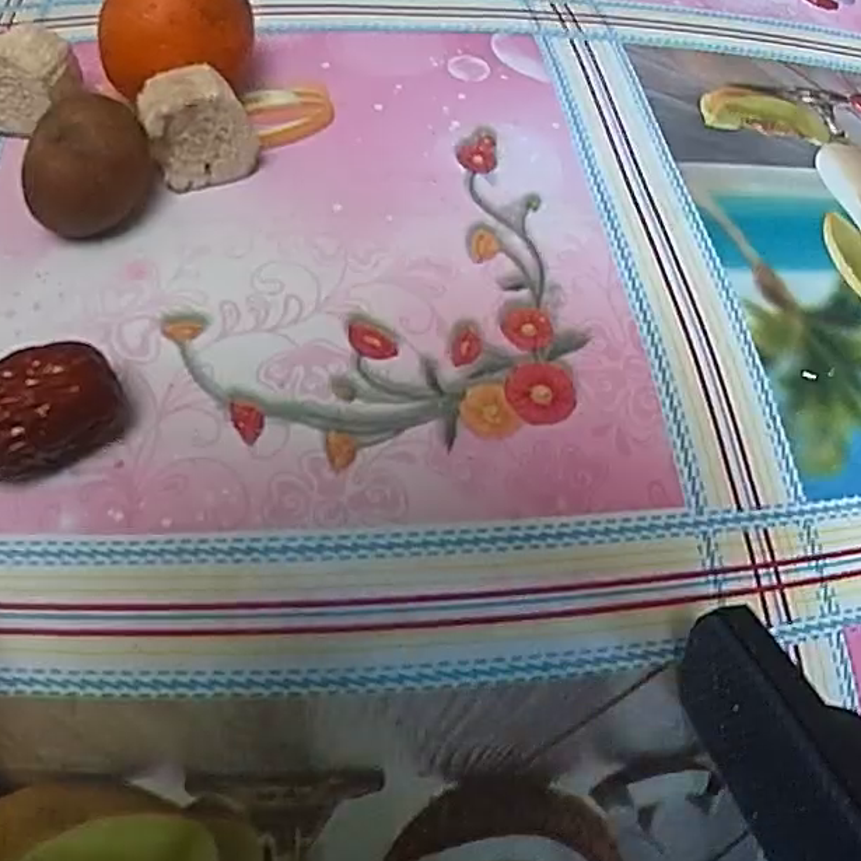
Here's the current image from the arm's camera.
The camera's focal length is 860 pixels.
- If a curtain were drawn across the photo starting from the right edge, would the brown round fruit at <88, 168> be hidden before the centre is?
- no
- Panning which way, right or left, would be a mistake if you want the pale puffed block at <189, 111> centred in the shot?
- right
